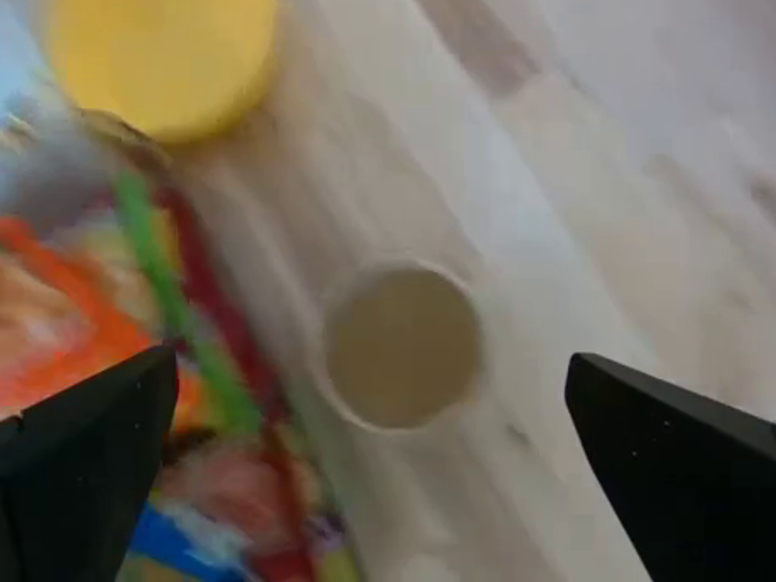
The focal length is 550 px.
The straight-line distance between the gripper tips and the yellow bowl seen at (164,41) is nine inches.
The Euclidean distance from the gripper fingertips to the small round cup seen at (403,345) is three inches.
